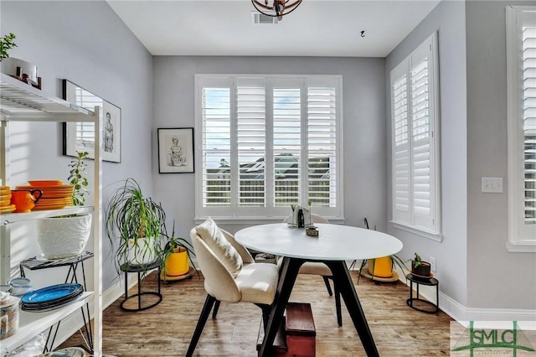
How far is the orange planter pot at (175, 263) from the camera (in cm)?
288.3
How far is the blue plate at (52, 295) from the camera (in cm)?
125.7
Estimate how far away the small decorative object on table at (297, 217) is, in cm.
218.6
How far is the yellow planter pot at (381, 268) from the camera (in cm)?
289.1
